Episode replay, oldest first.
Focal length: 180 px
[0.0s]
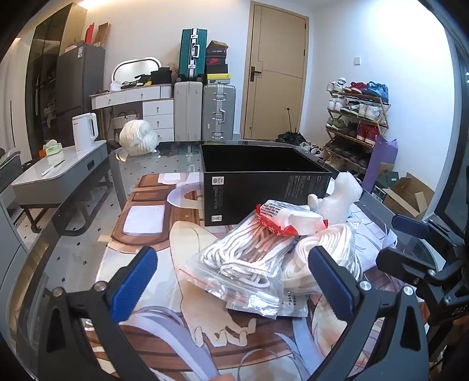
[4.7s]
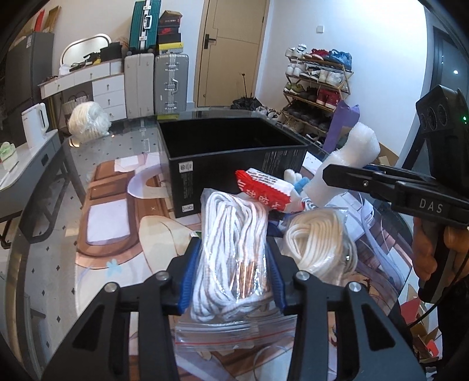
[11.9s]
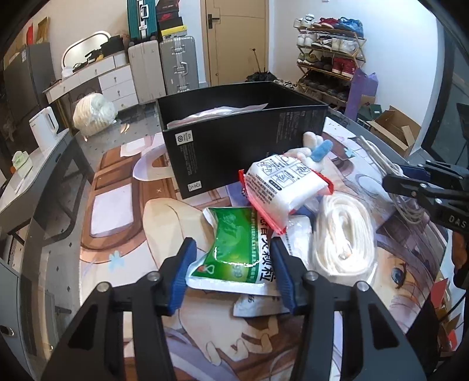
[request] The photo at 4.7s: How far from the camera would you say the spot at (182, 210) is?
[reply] About 0.190 metres
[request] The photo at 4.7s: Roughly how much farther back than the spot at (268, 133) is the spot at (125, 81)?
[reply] About 0.967 metres
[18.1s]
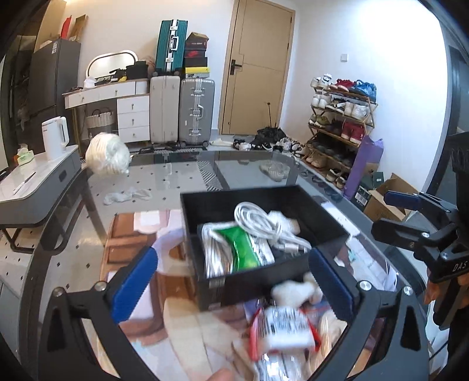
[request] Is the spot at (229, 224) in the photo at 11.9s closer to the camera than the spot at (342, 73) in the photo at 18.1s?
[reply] Yes
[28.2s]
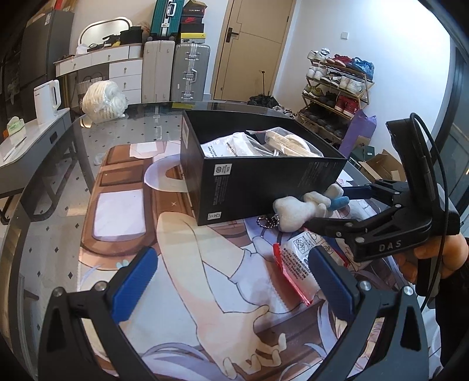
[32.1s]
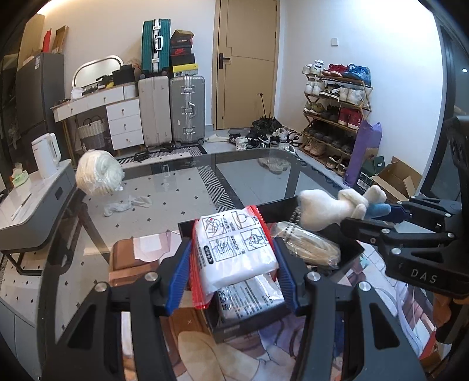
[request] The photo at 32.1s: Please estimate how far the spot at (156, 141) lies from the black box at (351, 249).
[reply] About 1.867 metres
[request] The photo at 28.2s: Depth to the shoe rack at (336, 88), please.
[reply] About 1.195 metres
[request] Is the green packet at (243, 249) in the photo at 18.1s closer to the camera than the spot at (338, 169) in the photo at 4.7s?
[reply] No
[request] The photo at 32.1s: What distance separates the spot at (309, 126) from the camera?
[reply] About 1.764 metres
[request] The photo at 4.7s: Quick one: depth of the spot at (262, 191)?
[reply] About 0.148 metres
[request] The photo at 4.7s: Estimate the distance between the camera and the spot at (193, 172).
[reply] About 0.166 metres
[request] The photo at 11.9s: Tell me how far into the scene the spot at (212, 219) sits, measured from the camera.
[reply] About 0.142 metres
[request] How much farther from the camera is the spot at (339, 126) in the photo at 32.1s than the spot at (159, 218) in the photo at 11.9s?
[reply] 1.139 metres
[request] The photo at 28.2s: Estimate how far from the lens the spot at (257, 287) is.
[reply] About 0.134 metres
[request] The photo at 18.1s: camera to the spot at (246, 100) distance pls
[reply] About 2.225 metres
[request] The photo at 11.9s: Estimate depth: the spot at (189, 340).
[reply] About 0.088 metres
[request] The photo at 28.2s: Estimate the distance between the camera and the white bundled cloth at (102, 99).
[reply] About 0.275 metres
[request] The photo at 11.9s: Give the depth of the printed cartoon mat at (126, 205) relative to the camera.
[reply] About 0.169 metres
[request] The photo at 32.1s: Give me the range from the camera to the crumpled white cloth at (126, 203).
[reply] About 0.326 metres
